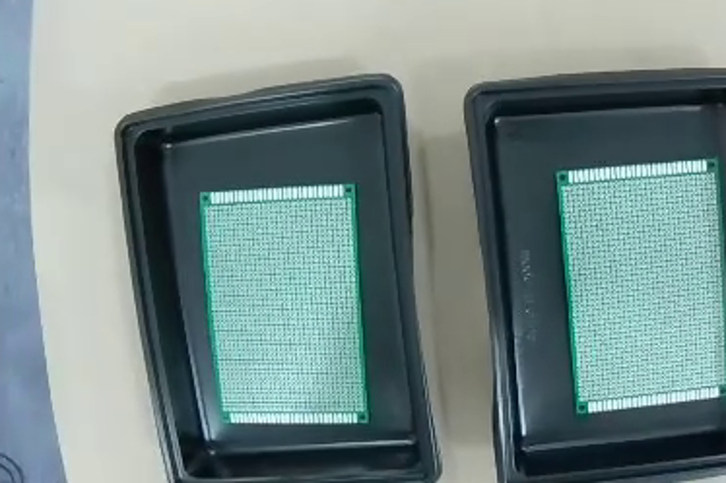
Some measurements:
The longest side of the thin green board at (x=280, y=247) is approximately 12 cm.
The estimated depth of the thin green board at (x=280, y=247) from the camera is 33 cm.
